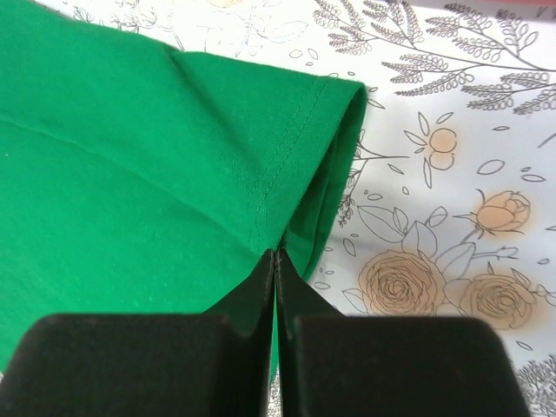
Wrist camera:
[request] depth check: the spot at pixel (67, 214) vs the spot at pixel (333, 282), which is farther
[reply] the spot at pixel (67, 214)
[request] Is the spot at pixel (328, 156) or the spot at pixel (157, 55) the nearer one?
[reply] the spot at pixel (328, 156)
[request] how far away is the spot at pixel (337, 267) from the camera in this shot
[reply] 7 inches
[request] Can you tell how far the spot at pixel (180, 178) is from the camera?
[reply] 8 inches
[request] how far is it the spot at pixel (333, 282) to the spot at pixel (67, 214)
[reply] 8 inches
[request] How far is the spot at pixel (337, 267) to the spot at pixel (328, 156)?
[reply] 2 inches
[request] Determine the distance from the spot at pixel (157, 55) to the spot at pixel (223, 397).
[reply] 8 inches
